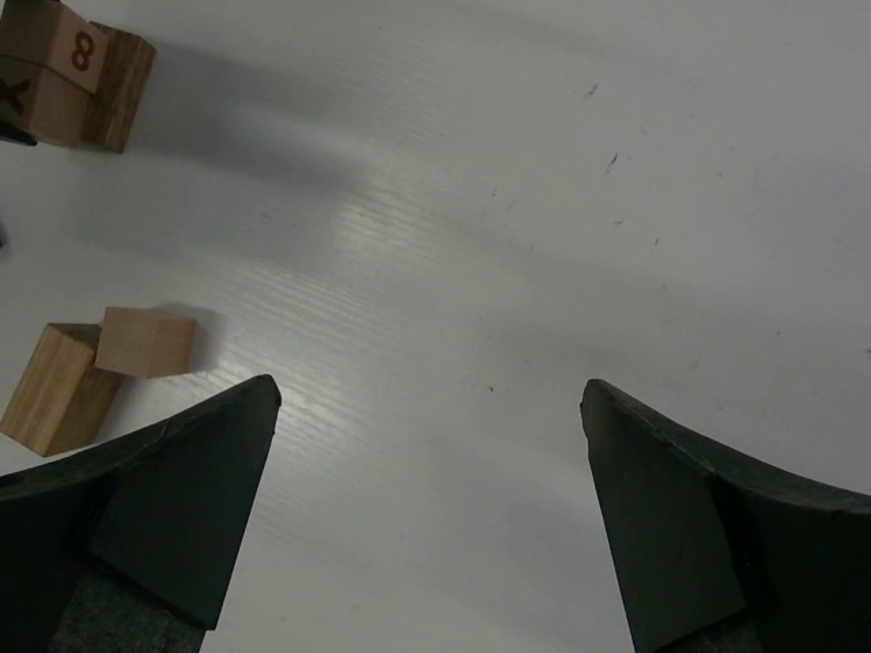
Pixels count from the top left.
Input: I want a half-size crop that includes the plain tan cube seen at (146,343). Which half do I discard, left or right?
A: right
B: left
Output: A: right
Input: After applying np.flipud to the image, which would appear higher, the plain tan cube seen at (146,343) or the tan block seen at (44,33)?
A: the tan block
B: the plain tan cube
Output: B: the plain tan cube
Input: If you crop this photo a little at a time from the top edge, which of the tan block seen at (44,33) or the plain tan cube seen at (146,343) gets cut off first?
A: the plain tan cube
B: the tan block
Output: B: the tan block
